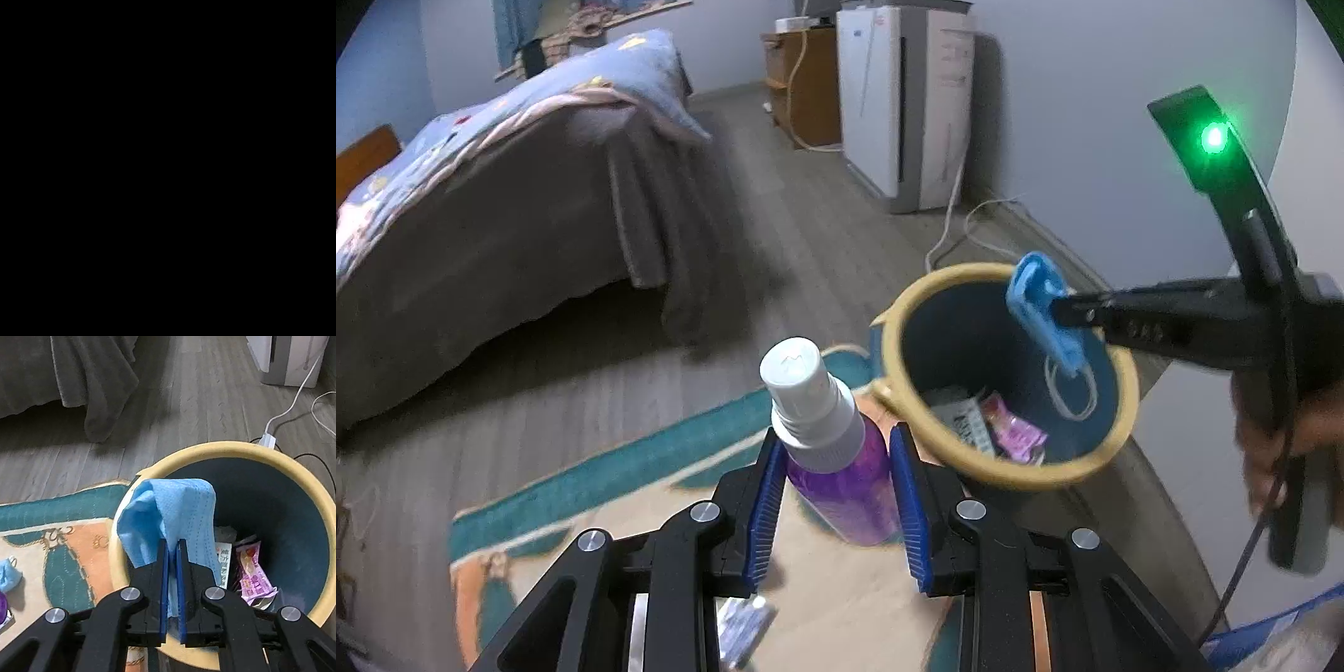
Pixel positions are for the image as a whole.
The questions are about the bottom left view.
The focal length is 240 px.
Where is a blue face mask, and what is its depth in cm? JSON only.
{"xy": [171, 516], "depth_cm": 11.5}
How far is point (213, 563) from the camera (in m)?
0.140
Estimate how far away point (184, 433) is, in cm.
68.5
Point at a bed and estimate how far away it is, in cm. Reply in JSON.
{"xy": [20, 348], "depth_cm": 49.0}
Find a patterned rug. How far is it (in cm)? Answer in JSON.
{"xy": [58, 551], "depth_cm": 27.2}
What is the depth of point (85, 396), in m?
0.604
